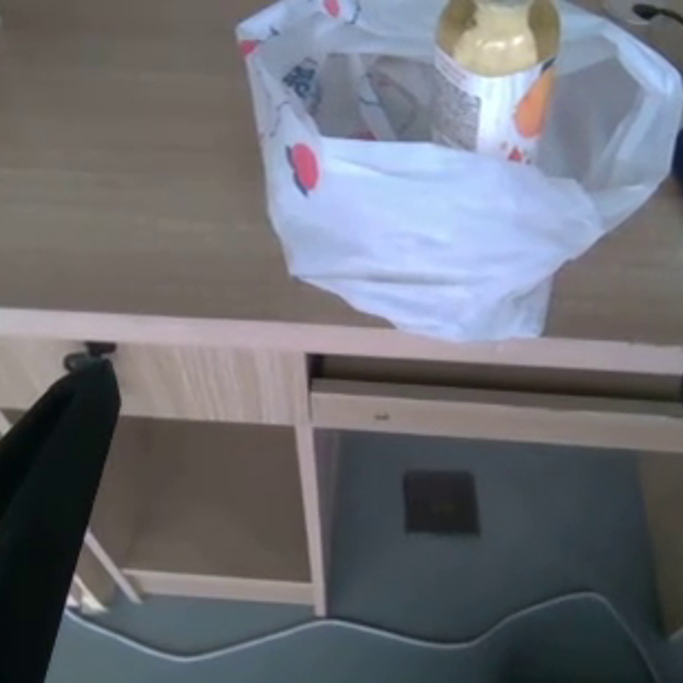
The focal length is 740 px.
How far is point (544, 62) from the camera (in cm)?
40.4
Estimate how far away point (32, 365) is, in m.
0.538
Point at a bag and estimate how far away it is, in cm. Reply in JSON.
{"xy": [429, 230], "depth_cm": 40.4}
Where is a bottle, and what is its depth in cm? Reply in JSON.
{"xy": [498, 34], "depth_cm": 39.0}
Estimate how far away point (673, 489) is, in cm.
107.4
